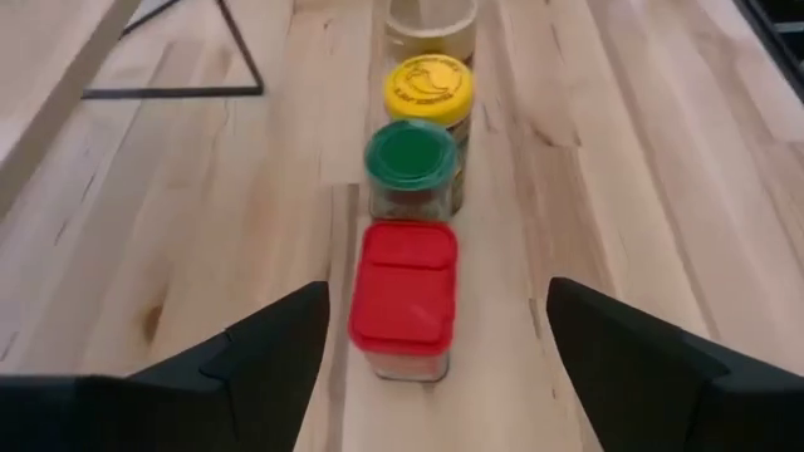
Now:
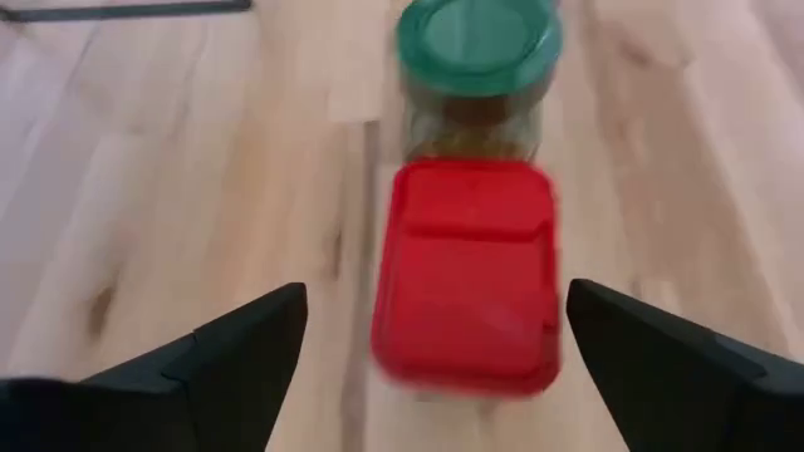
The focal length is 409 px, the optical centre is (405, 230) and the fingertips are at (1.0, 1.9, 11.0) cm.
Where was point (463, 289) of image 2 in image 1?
[402, 297]
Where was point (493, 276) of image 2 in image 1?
[418, 290]
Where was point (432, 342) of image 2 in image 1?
[383, 326]
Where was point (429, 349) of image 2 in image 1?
[381, 330]
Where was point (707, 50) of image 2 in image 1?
[593, 138]
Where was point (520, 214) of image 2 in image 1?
[435, 255]
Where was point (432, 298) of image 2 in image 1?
[384, 302]
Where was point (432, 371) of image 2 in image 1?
[382, 340]
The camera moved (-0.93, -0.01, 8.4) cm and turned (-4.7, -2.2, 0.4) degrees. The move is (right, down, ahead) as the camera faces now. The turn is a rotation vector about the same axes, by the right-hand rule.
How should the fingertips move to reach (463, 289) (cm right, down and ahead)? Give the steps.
Same point in image 1: (402, 297)
Lens distortion: small
Corrected for the turn = (402, 297) rotated by (4.7, 2.2, -0.4) degrees = (418, 263)
Disparity in x = 418 - 463 = -45 px
Pixels from centre = 418 - 405 = 13 px
Depth = (focal length * move right - pixels from centre * move ahead) / disparity = (409 * (-0.93) - 13 * 8.4) / (-45) = (-380.37 - 109.2) / (-45) = -489.57 / (-45) = 10.9 cm
Right of the camera = (x - centre x) * depth / focal length = (463 - 405) * 10.9 / 409 = 1.5 cm
Down from the camera = (y - centre y) * depth / focal length = (289 - 230) * 10.9 / 409 = 1.6 cm
From the fingertips = (right, down, depth) - fingertips = (1.5, 1.6, 10.9) - (1.0, 1.9, 11.0) = (0.5, -0.3, -0.1) cm
Between the fingers? yes
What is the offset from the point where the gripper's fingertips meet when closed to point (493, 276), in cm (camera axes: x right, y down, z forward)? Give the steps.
Same point in image 1: (418, 290)
Lens distortion: small
Corrected for the turn = (418, 290) rotated by (4.7, 2.2, -0.4) degrees = (434, 256)
Disparity in x = 434 - 493 = -59 px
Pixels from centre = 434 - 405 = 29 px
Depth = (focal length * move right - pixels from centre * move ahead) / disparity = (409 * (-0.93) - 29 * 8.4) / (-59) = (-380.37 - 243.6) / (-59) = -623.97 / (-59) = 10.6 cm
Right of the camera = (x - centre x) * depth / focal length = (493 - 405) * 10.6 / 409 = 2.3 cm
Down from the camera = (y - centre y) * depth / focal length = (276 - 230) * 10.6 / 409 = 1.2 cm
From the fingertips = (right, down, depth) - fingertips = (2.3, 1.2, 10.6) - (1.0, 1.9, 11.0) = (1.3, -0.7, -0.4) cm
Between the fingers? yes
